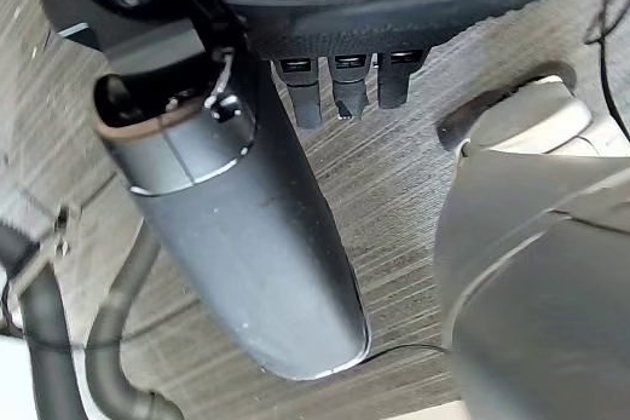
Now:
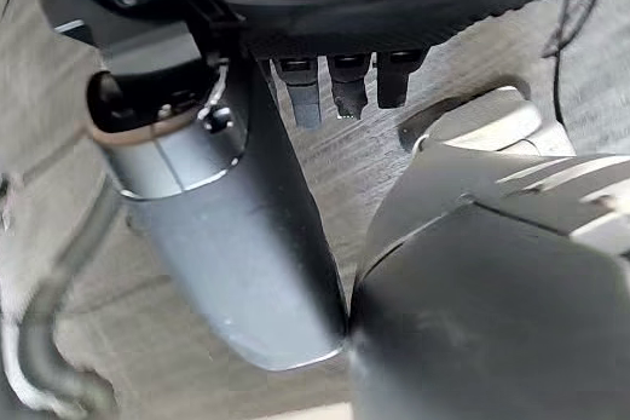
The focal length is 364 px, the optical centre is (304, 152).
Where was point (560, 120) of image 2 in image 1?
[612, 105]
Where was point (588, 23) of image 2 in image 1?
out of view
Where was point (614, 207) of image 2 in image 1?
out of view
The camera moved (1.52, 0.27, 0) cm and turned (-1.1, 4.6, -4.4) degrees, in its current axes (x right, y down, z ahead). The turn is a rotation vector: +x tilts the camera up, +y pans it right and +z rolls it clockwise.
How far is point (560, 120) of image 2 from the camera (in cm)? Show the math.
Match in image 1: (612, 105)
Lens distortion: small
With the camera's turn undone = (612, 105) rotated by (1.1, -4.6, 4.4) degrees = (568, 122)
Parallax in x = 568 − 560 = 8 px, too small to triangulate
Estimated depth ≈ 56.6 cm
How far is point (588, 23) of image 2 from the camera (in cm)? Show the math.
Match in image 1: out of view, so can't triangulate
Estimated depth ≈ 53.9 cm
